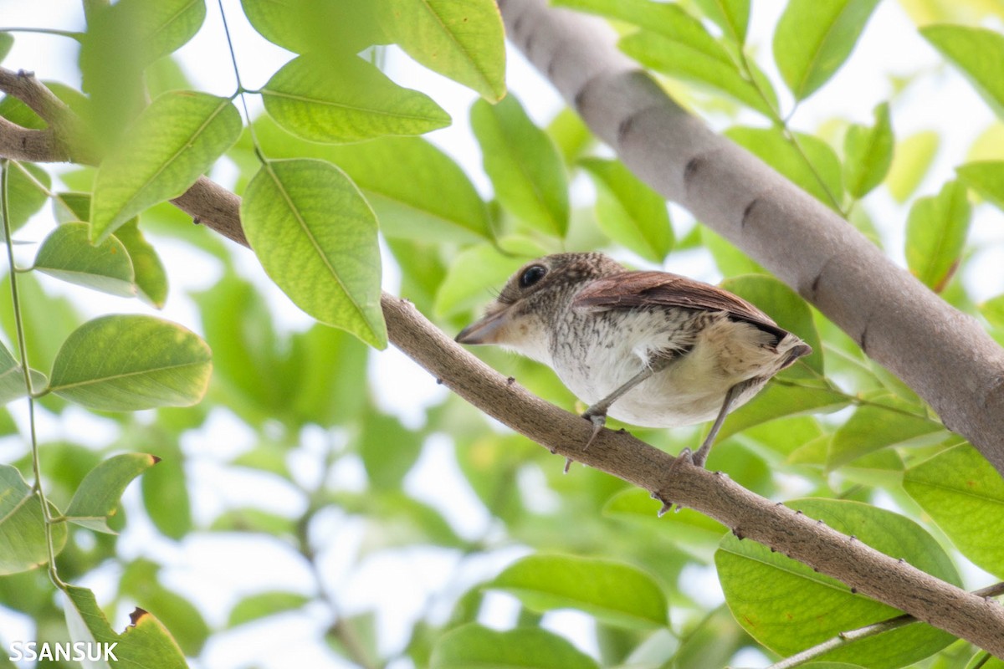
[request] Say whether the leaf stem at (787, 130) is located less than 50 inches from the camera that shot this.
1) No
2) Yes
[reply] 2
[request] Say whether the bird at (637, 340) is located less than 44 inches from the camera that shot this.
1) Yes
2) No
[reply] 1
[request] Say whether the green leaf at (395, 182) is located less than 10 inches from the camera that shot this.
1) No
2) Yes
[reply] 1
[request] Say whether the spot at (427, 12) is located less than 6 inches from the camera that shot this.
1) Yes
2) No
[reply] 2
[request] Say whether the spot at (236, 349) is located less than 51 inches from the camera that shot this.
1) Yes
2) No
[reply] 1
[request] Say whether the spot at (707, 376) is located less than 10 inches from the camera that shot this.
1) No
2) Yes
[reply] 1
